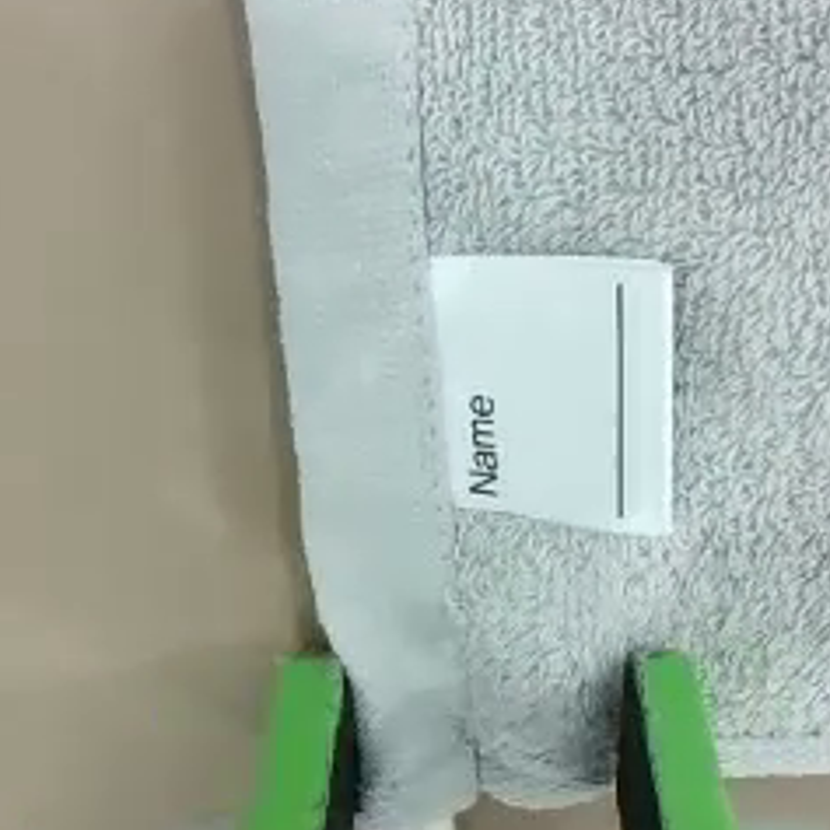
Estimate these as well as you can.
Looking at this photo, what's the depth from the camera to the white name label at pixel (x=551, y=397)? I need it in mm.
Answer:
145
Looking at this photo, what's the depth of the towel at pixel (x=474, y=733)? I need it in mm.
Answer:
161
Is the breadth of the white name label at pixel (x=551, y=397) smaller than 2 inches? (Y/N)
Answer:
Y
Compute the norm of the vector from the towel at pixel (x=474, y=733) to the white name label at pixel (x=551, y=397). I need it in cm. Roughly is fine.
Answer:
5
